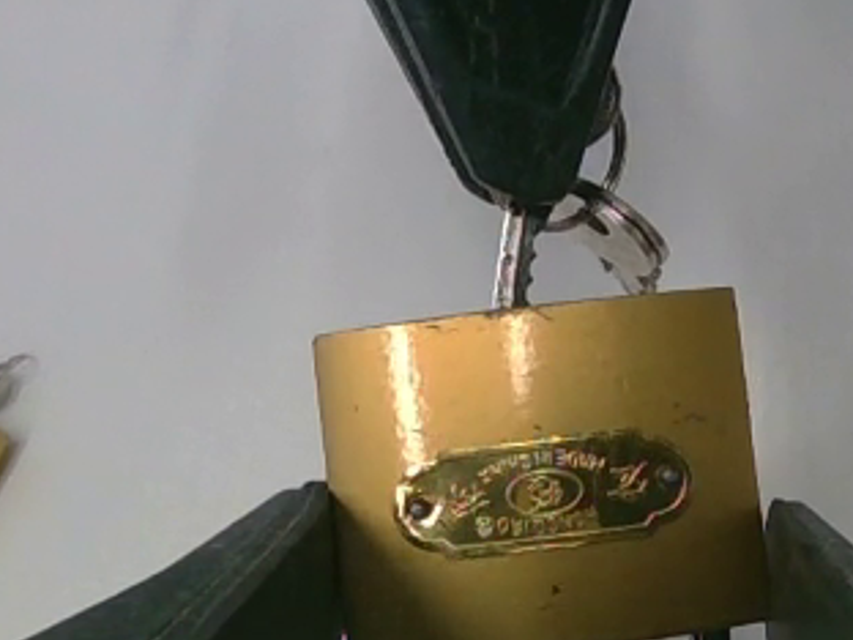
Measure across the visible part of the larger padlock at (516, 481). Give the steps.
Real size ≈ 5.4 cm
Opposite edges: (337, 504), (752, 453)
Apparent size = sqrt((752 - 337)^2 + (504 - 453)^2) = 418 px
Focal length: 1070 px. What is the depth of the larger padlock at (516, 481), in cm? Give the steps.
Distance from the camera = focal length * real size / apparent size = 1070 * 5.4 / 418 = 13.8 cm
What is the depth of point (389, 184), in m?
0.346
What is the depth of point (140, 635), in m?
0.092
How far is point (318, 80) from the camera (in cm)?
38.2
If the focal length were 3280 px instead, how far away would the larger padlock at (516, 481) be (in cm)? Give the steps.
Distance from the camera = focal length * real size / apparent size = 3280 * 5.4 / 418 = 42.4 cm
